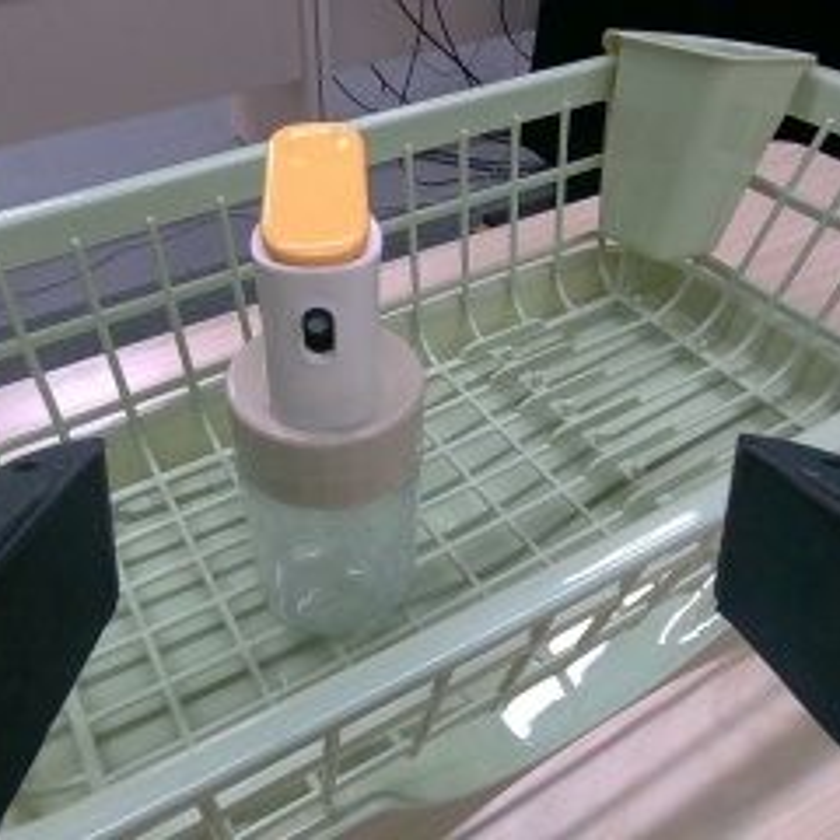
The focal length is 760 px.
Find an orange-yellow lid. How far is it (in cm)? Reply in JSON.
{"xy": [313, 225], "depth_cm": 17.8}
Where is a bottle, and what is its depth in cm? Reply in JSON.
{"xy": [323, 376], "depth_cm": 19.6}
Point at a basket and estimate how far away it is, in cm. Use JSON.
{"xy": [824, 334], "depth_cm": 35.2}
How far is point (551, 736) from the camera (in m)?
0.280
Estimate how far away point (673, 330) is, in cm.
40.4
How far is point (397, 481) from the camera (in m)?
0.230
